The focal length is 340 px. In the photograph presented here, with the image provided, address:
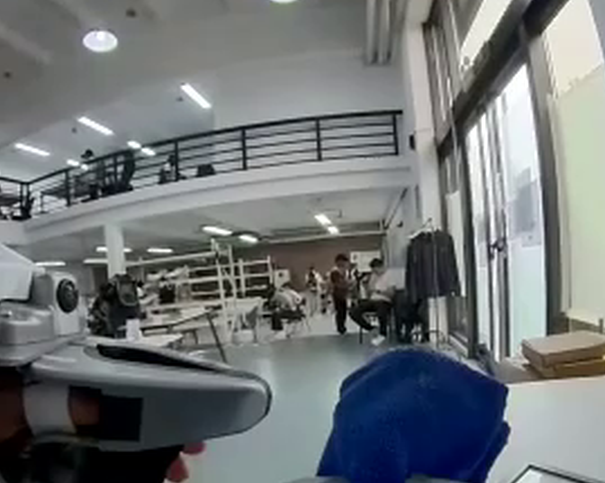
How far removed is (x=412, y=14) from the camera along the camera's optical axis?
4183 millimetres

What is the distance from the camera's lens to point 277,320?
18.171 ft

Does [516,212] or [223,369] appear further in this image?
[516,212]

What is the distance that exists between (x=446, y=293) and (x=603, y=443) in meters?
3.160

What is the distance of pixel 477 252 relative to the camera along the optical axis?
10.050ft

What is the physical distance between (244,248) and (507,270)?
462.2 centimetres

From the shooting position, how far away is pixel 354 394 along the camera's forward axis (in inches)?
4.49

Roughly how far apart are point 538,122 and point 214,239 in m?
5.275

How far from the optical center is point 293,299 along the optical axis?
5.637 m

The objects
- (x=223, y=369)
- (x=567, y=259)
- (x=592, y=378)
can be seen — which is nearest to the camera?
(x=223, y=369)

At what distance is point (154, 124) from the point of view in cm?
607.6

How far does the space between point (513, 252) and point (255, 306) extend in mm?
4308

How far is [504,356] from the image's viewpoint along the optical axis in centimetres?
235.6

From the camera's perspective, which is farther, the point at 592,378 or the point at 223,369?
the point at 592,378

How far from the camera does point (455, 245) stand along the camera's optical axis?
367.0 cm

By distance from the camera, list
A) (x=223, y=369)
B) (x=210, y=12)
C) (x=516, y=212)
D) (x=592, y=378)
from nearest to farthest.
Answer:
1. (x=223, y=369)
2. (x=592, y=378)
3. (x=516, y=212)
4. (x=210, y=12)

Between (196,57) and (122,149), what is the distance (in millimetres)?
2187

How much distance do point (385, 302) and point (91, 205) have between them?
17.069 ft

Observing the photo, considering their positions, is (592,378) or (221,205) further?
(221,205)

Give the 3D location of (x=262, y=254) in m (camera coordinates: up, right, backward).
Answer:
(-0.228, -0.712, -6.072)

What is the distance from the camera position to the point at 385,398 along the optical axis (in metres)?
0.108

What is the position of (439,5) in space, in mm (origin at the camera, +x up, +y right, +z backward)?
(3107, 1574, -3816)

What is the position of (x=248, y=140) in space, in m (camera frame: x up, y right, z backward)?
(1.653, -0.896, -5.686)
